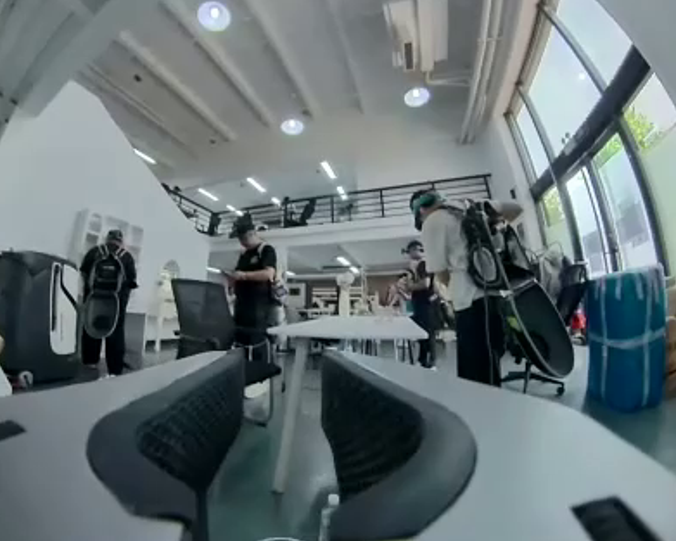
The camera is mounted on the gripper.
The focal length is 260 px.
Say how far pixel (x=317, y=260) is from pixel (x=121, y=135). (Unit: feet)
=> 20.2
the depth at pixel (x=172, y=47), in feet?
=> 11.7
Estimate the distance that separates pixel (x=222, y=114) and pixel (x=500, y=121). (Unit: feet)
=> 22.8
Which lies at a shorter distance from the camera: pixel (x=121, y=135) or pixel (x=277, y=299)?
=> pixel (x=277, y=299)
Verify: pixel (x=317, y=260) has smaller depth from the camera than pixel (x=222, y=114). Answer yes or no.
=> no
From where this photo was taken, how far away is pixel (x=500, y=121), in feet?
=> 15.3
